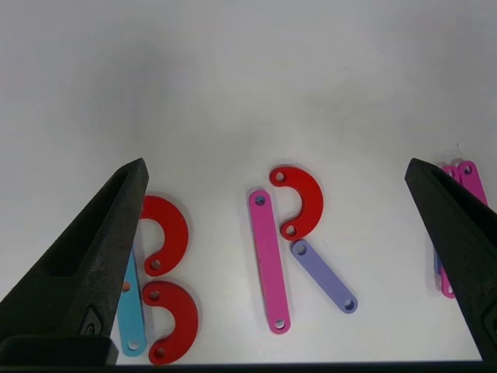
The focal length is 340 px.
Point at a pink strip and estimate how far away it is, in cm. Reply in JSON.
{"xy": [264, 231], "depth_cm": 29.9}
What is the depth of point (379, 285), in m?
0.32
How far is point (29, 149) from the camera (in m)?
0.28
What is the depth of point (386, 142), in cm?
32.8
